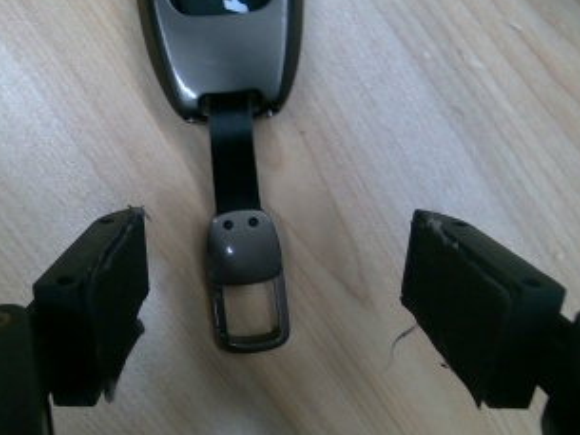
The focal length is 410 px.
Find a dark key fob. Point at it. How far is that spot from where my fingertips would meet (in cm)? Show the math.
Where the fingertips would meet: pixel (275, 253), depth ≈ 11.2 cm
Dark key fob: pixel (221, 37), depth ≈ 9.9 cm
Forward = object depth - fingertip depth = 9.9 - 11.2 = -1.3 cm
Right of the fingertips ≈ -1.4 cm
Down from the fingertips ≈ -5.3 cm
Total distance = sqrt(forward^2 + right^2 + down^2) = sqrt((-1.3)^2 + (-1.4)^2 + (-5.3)^2) = 5.6 cm
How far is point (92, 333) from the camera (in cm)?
6.8
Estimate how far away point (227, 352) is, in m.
0.132
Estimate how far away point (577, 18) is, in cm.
12.1
